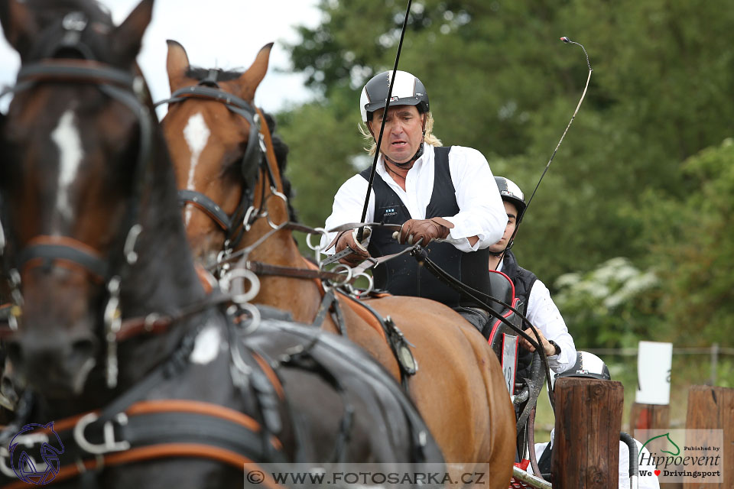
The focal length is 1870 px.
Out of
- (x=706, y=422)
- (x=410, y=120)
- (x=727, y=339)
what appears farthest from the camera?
(x=727, y=339)

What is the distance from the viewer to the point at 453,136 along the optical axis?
40.7 metres

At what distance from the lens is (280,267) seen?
25.4 feet

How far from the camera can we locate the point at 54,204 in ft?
13.0

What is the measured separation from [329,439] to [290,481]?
411 mm

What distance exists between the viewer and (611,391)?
1000 centimetres

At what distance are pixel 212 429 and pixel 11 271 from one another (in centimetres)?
61

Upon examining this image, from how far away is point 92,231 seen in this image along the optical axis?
161 inches

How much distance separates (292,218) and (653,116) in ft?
99.8

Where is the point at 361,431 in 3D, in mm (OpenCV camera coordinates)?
(-16, 531, 5320)

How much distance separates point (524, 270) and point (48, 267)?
29.0 feet

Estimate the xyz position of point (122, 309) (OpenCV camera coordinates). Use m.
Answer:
(-0.57, 0.15, 4.37)

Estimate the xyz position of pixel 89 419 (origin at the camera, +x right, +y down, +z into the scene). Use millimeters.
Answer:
(-640, 404, 4332)

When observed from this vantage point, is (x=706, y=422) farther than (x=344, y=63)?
No

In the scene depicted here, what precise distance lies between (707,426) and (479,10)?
108ft

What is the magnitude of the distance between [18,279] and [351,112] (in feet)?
154

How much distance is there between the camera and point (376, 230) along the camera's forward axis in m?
10.4

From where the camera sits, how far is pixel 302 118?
1860 inches

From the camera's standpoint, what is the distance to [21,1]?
429 centimetres

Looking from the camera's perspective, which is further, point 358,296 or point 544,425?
point 544,425

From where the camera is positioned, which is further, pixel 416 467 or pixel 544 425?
pixel 544 425

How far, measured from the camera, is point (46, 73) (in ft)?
13.4

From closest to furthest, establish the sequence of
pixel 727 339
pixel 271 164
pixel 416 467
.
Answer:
pixel 416 467, pixel 271 164, pixel 727 339
